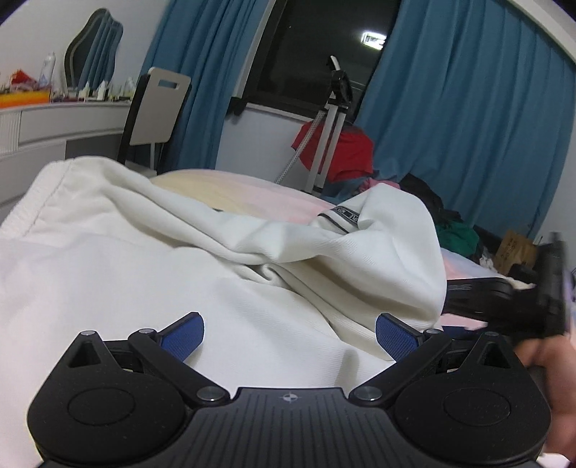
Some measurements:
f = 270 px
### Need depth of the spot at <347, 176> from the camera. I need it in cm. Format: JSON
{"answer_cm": 127.2}

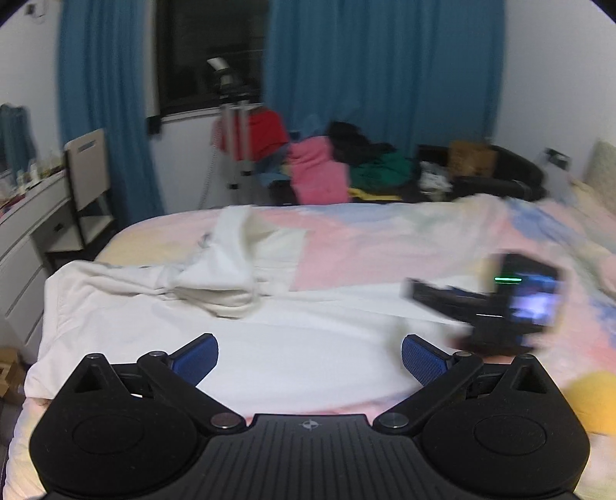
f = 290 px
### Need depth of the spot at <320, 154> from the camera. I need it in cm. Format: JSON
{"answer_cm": 148.0}

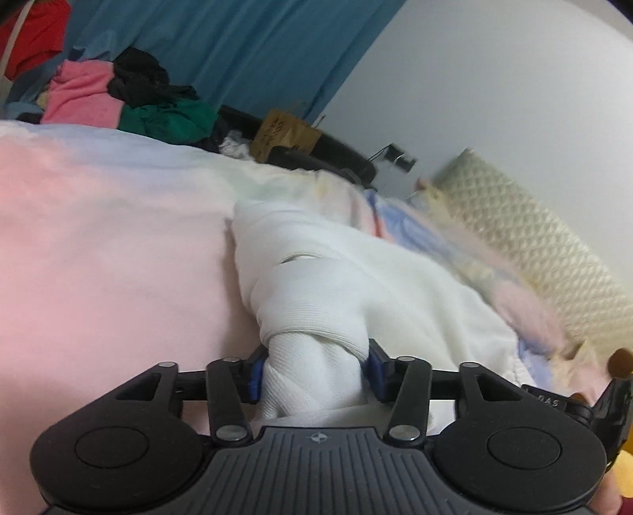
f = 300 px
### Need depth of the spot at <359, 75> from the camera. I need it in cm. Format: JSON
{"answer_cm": 142.7}

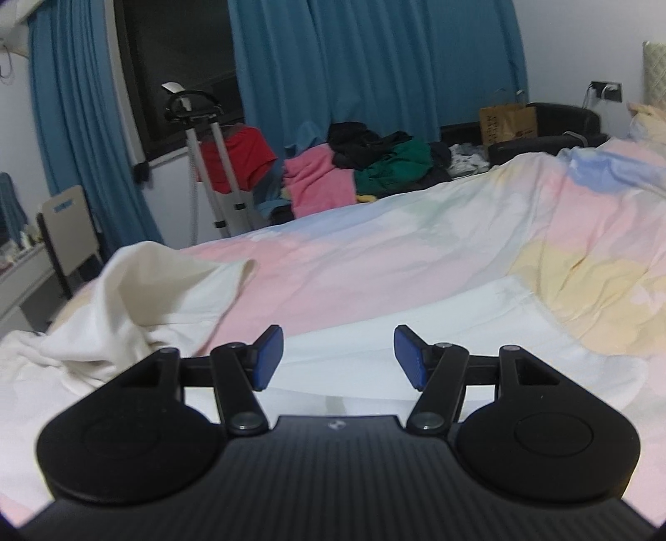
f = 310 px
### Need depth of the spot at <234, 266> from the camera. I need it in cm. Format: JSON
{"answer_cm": 52.1}

